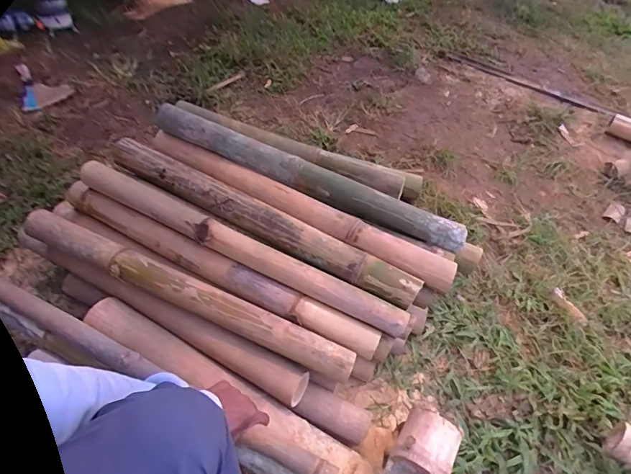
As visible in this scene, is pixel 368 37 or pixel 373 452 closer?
pixel 373 452

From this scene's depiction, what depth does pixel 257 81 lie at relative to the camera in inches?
64.92

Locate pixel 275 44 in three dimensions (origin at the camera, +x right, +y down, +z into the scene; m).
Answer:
(-0.162, -0.787, 1.690)

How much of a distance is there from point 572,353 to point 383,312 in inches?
20.97

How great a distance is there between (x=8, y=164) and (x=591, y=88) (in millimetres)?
2145

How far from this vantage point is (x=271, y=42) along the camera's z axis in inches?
66.60

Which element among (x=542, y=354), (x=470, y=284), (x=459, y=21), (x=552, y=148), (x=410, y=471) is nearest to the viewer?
(x=410, y=471)

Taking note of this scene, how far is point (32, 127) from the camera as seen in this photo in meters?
1.31

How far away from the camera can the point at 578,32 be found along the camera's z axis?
6.875 ft

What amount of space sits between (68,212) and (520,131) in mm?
1489

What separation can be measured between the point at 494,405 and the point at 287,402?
18.10 inches

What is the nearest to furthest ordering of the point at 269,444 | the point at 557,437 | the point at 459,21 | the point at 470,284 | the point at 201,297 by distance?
the point at 269,444 → the point at 201,297 → the point at 557,437 → the point at 470,284 → the point at 459,21

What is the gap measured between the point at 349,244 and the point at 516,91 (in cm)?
128.8

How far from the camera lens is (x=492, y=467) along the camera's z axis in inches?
30.65

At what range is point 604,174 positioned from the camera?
4.628 ft

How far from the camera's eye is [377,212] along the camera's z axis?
863 mm

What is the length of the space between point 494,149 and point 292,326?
110.5 centimetres

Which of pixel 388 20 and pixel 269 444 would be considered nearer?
pixel 269 444

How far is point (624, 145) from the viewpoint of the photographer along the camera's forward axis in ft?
4.92

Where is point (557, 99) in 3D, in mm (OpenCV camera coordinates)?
(956, -542, 1634)

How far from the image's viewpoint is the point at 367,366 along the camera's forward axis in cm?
82.1

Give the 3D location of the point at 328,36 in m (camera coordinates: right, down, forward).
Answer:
(0.057, -0.884, 1.823)
